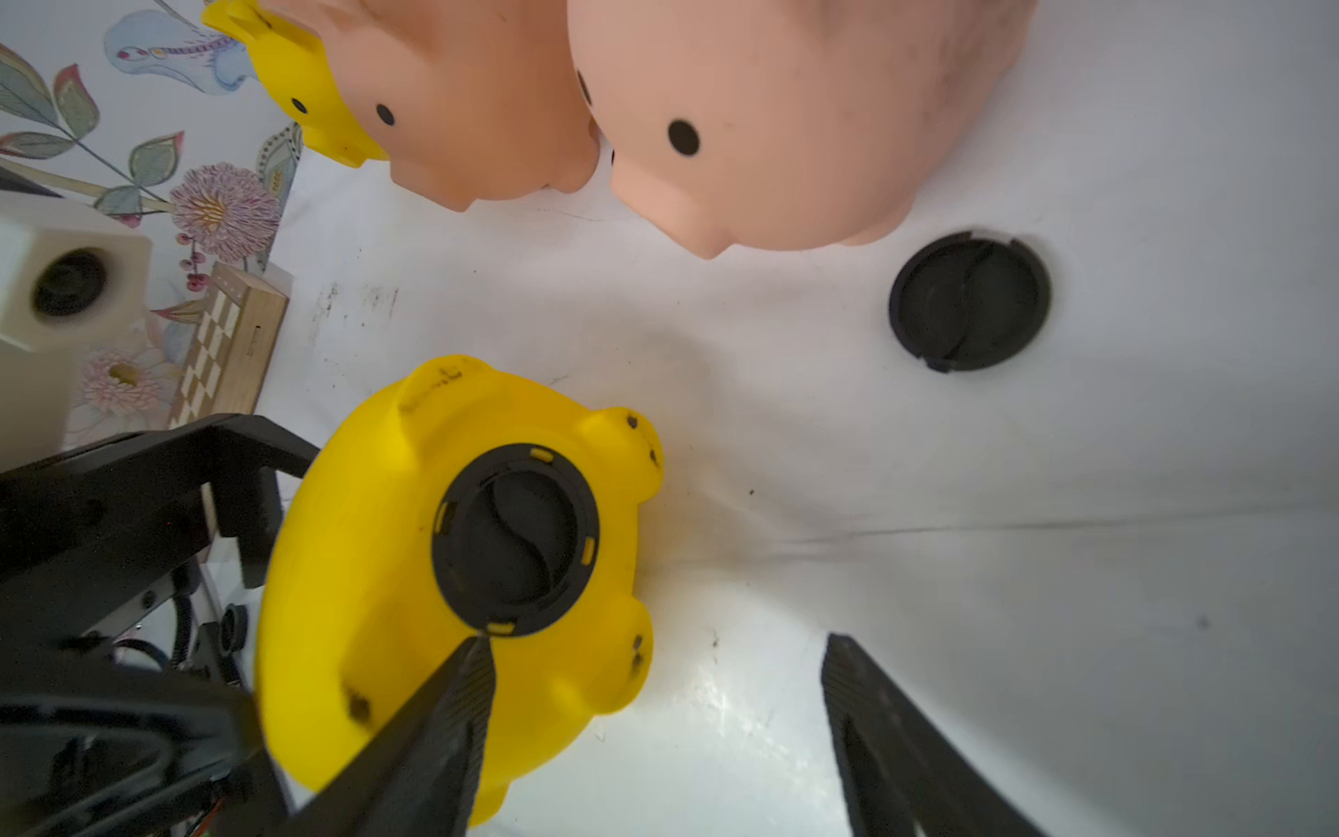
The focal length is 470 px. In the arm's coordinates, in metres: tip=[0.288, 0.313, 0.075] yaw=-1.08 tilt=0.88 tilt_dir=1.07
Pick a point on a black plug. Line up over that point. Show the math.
Black plug: pixel (517, 535)
Spot straight below the gripper: (766, 619)
Error right in the picture ~ -0.045 m
Error up in the picture ~ 0.023 m
Picture right, in the arm's axes = (cos(yaw), sin(yaw)) = (cos(-1.08), sin(-1.08)) = (0.471, -0.882)
Picture up, in the arm's axes = (-sin(yaw), cos(yaw)) = (0.882, 0.471)
Move = error right * picture right + error up * picture up = -0.045 * (0.471, -0.882) + 0.023 * (0.882, 0.471) = (-0.001, 0.051) m
Goal = tip + move = (0.288, 0.313) + (-0.001, 0.051) = (0.287, 0.364) m
Length of the move = sqrt((-0.001)**2 + 0.051**2) = 0.051 m
Lined up before the move (within 0.02 m)? 0.051 >= 0.02, so no
